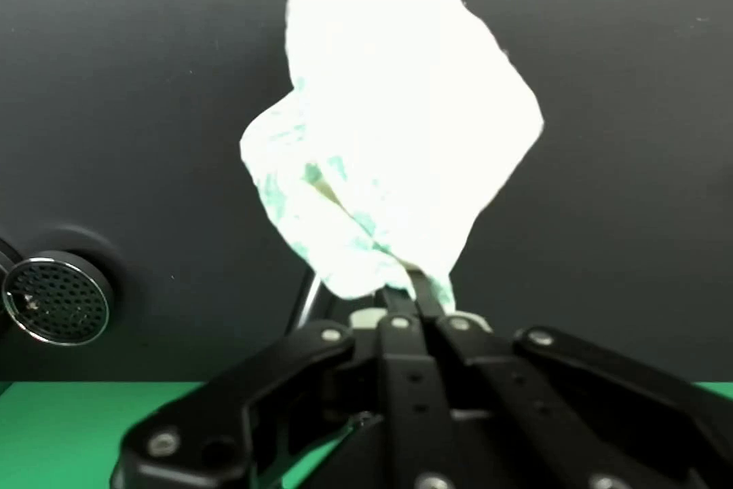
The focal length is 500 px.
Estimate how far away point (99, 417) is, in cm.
68.4
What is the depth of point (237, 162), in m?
0.398
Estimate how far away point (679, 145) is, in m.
0.386
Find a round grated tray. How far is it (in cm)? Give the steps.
Position in the image: (59, 298)
Edge pixels: (3, 284), (110, 311)
Size in pixels = sqrt((110 - 3)**2 + (311 - 284)**2) = 110 px
Actual size ~ 8.9 cm
Depth = focal length * actual size / size in pixels = 500 * 8.9 / 110 = 40.5 cm
